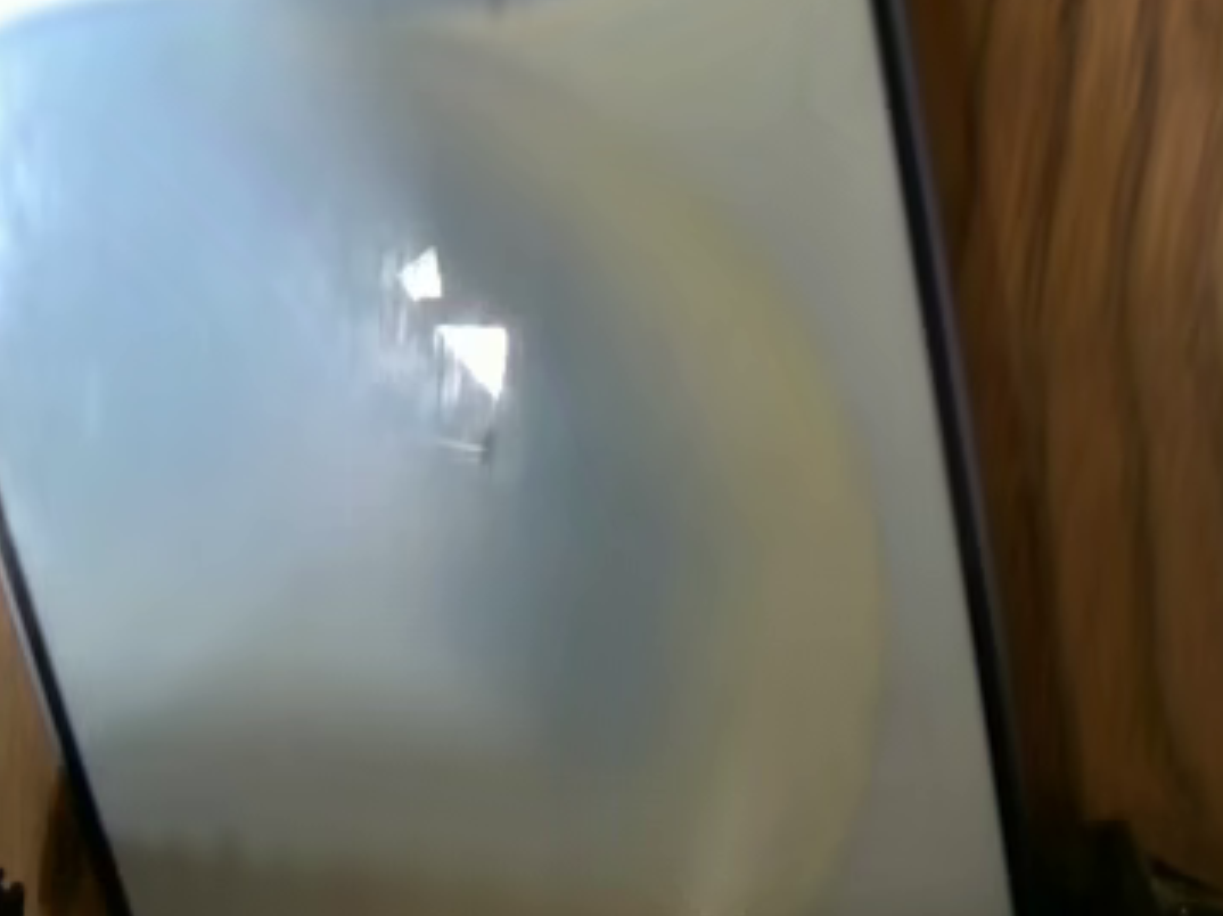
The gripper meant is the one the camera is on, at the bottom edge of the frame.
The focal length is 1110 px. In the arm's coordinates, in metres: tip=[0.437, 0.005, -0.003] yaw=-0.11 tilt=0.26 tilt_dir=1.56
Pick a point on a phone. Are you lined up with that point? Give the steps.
Phone: at (401, 182)
Going straight down, the gripper lands at: (535, 900)
Gap right in the image ≈ -0.012 m
Gap up in the image ≈ 0.059 m
Image right, in the arm's axes = (cos(yaw), sin(yaw)) = (cos(-0.11), sin(-0.11)) = (0.994, -0.110)
Image up, in the arm's axes = (-sin(yaw), cos(yaw)) = (0.110, 0.994)
Move = gap right × image right + gap up × image up = -0.012 × (0.994, -0.110) + 0.059 × (0.110, 0.994) = (-0.005, 0.060) m
Goal = tip + move = (0.437, 0.005) + (-0.005, 0.060) = (0.432, 0.065) m
Length of the move = √((-0.005)² + 0.060²) = 0.060 m
Lined up (within 0.02 m)? 0.060 ≥ 0.02, so no
